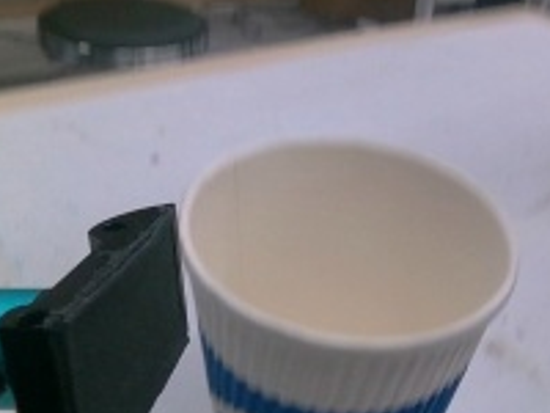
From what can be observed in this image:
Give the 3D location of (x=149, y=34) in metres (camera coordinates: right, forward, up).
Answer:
(-0.227, 1.167, 0.319)

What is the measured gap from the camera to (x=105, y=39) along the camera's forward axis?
1.12 m

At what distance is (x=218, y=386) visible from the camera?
14.1 centimetres

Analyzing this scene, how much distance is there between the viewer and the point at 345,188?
16.9 cm

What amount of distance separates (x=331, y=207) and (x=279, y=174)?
0.02m

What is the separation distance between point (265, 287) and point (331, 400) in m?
0.06

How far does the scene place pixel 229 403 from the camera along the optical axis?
0.450 ft

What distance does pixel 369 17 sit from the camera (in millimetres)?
2657

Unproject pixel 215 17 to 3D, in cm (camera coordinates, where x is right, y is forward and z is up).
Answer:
(-23.6, 259.0, 78.7)

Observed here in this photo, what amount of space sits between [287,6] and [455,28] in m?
2.33

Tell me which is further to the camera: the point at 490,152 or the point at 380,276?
the point at 490,152

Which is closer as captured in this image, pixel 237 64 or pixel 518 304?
pixel 518 304

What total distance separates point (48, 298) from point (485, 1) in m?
1.57

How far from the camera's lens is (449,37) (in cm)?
57.1

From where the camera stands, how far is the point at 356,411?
11.8 cm

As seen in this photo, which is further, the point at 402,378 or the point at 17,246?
the point at 17,246

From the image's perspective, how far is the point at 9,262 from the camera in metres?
0.26

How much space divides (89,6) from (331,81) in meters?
0.96

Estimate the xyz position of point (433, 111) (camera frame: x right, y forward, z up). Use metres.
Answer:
(0.114, 0.422, 0.068)

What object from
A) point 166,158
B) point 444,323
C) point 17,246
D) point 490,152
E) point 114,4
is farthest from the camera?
point 114,4

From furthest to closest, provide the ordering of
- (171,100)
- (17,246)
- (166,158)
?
1. (171,100)
2. (166,158)
3. (17,246)

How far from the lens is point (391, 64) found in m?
0.49

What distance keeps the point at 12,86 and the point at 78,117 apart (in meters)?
1.66
